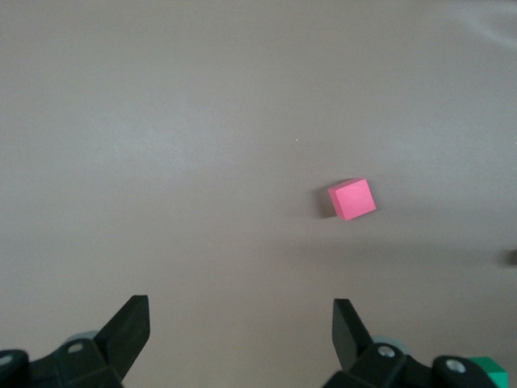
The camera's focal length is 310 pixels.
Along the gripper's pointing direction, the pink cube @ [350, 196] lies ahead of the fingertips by 401 millimetres.
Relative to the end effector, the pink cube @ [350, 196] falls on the right.
